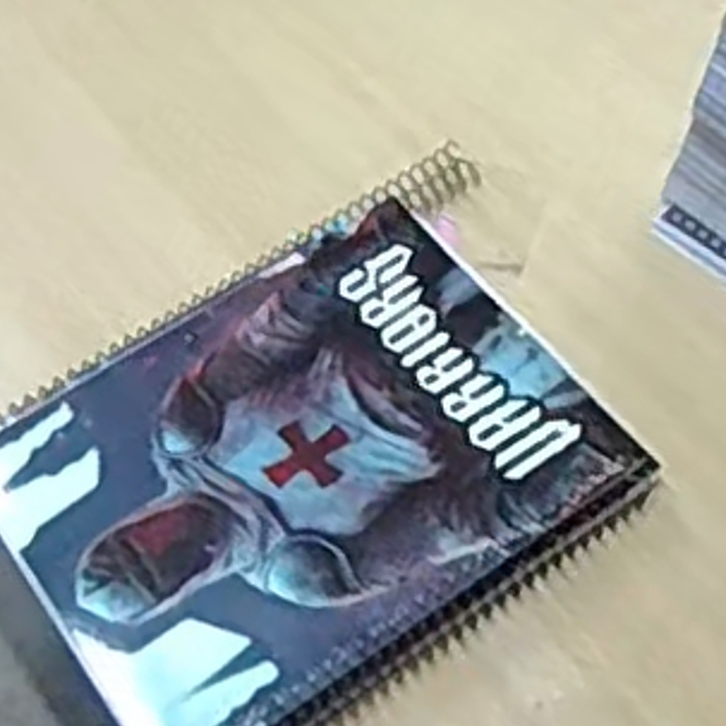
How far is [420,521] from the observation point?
0.479 metres

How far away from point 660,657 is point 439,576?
3.12 inches

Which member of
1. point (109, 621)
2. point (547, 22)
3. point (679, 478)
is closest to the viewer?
point (109, 621)

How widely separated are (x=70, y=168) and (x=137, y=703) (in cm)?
26.4

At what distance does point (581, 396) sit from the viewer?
0.506 metres

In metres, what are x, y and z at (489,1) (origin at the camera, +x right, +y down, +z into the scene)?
(0.061, -0.173, 0.652)

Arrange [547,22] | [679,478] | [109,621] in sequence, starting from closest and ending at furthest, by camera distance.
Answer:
[109,621] → [679,478] → [547,22]

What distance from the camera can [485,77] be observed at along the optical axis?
0.634 metres

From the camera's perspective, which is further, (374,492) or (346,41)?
(346,41)

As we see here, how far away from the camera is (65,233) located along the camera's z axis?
590mm

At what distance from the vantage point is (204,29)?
0.662 metres

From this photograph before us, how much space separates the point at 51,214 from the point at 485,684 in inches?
10.96

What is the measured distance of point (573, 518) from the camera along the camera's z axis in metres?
0.483

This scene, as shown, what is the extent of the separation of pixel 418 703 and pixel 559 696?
4.7 cm

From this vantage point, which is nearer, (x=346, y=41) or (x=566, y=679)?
(x=566, y=679)

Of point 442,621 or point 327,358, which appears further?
point 327,358

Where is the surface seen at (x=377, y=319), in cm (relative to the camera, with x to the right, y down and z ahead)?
(0.5, -1.7, 52.4)

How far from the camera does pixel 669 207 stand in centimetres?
57.4

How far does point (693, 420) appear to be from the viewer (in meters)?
0.531

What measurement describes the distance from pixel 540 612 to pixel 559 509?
3.6cm

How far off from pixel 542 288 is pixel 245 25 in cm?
21.3

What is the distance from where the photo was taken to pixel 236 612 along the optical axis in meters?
0.464

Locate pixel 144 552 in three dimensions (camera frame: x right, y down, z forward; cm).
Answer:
(-7.6, 6.6, 47.5)
